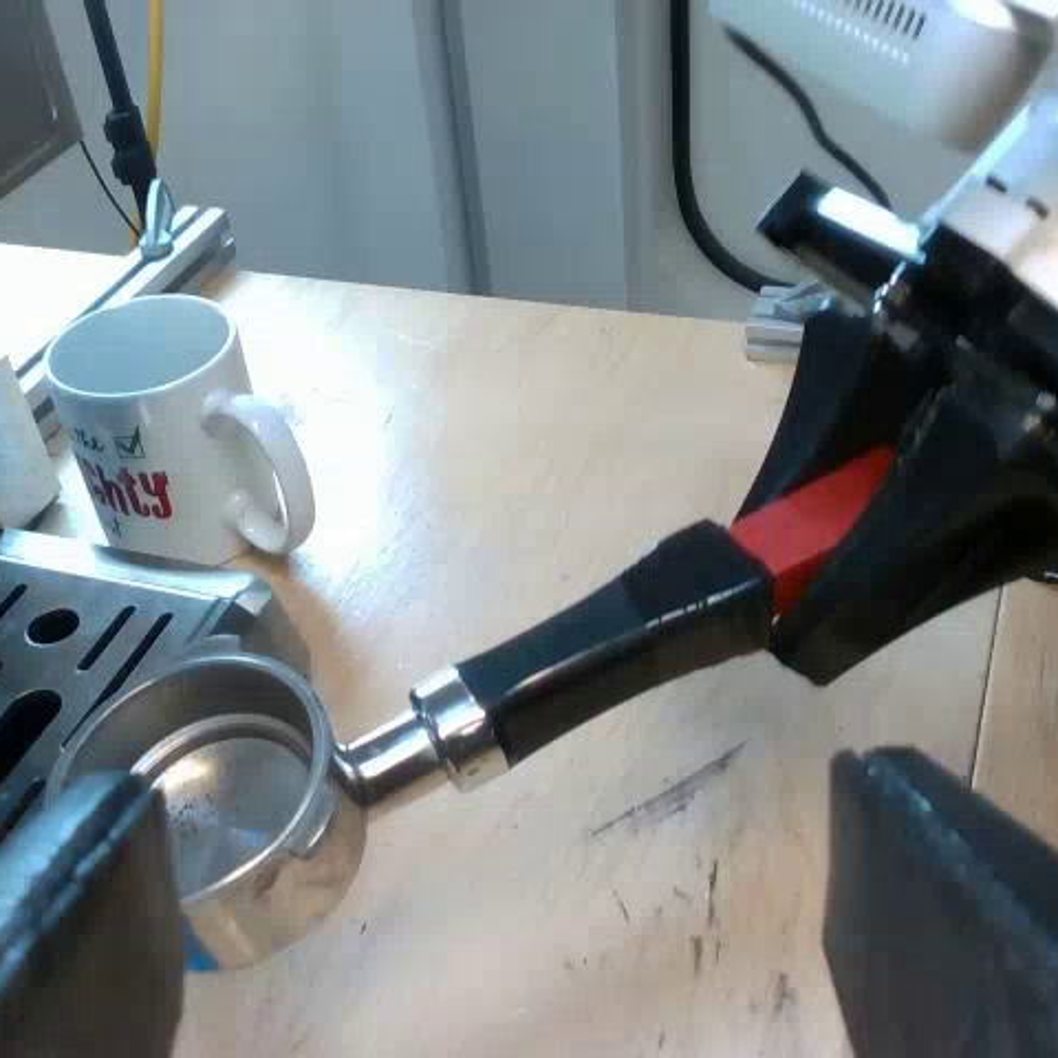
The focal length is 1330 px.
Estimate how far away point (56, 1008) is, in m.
0.092
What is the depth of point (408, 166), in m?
1.380
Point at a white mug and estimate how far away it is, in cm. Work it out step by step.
Location: (195, 472)
Edge pixels: (127, 304), (229, 557)
Span in pixels = sqrt((229 - 127)^2 + (557 - 304)^2) = 273 px
Real span ≈ 12.0 cm
Distance from the camera = focal length * real span / span in pixels = 1330 * 12.0 / 273 = 58.5 cm
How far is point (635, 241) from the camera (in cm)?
143.6
